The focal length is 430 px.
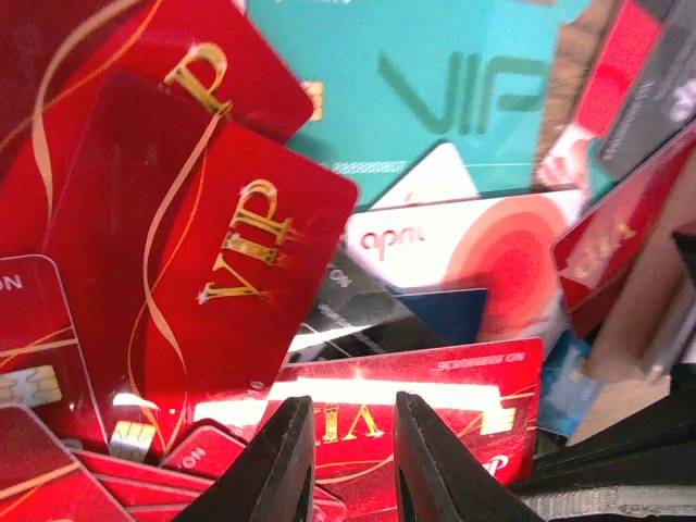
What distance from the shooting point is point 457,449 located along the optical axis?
67 mm

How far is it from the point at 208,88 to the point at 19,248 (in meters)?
0.046

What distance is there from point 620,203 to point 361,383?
11.3cm

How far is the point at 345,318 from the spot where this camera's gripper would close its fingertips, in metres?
0.026

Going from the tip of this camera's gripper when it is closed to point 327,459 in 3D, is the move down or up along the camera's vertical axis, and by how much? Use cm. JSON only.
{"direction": "down", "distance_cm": 1.9}

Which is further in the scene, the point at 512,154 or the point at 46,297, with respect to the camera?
the point at 512,154

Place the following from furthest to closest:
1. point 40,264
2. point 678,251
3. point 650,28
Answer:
1. point 678,251
2. point 650,28
3. point 40,264

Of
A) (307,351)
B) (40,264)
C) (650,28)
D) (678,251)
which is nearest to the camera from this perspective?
(40,264)

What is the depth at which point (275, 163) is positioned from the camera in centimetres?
8.8

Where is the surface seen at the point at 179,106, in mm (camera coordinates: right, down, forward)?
(-33, -30, 80)

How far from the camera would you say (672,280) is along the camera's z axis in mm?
172

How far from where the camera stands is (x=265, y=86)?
3.48 inches

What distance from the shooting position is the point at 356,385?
113 millimetres

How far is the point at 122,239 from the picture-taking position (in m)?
0.083

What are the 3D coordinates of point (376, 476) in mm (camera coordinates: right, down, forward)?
(7, 62, 123)

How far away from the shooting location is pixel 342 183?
94 millimetres

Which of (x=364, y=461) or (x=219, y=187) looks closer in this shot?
(x=219, y=187)

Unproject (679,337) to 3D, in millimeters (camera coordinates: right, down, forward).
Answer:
(131, 29, 168)

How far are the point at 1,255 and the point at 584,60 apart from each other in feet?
0.499

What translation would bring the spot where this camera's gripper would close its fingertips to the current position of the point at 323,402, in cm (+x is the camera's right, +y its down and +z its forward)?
(-0.8, 0.1, 1.6)

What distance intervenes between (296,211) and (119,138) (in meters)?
0.036

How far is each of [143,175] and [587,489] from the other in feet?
0.482

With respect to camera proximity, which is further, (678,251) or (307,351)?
(678,251)

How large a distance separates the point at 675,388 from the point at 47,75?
0.214 metres

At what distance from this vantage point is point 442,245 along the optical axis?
12.3cm

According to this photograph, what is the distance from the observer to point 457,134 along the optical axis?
0.115 m

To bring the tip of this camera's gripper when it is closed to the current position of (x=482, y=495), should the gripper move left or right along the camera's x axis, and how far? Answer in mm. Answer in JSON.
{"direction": "right", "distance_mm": 16}
